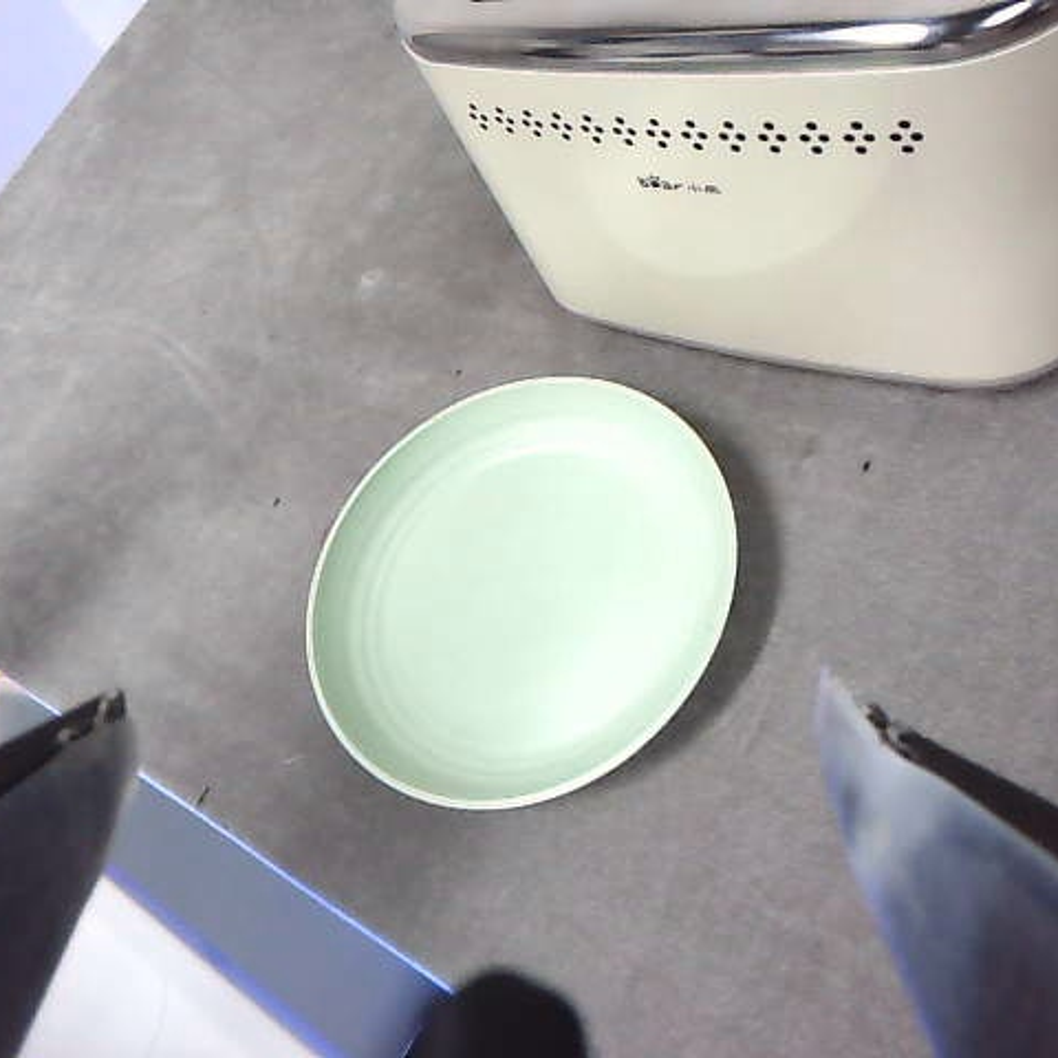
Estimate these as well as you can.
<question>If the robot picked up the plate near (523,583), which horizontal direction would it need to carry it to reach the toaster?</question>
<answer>Right</answer>
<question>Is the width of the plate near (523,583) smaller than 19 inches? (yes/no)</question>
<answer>Yes</answer>
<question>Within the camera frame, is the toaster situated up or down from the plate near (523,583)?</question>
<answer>Up</answer>
